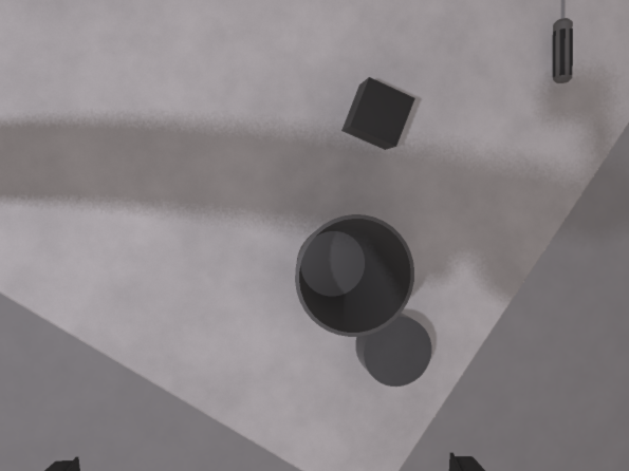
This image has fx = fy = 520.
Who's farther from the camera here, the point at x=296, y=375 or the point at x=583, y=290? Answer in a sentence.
That would be the point at x=583, y=290.
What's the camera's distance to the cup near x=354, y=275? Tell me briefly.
459 mm, roughly.
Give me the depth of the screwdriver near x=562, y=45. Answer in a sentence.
The depth is 469 mm.
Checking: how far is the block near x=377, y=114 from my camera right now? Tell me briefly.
427 mm from the camera.
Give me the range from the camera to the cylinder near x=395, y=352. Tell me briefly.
Looks like 447 mm.
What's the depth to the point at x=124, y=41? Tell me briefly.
414 mm from the camera.
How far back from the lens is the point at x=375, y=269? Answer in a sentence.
I'd say 440 mm.
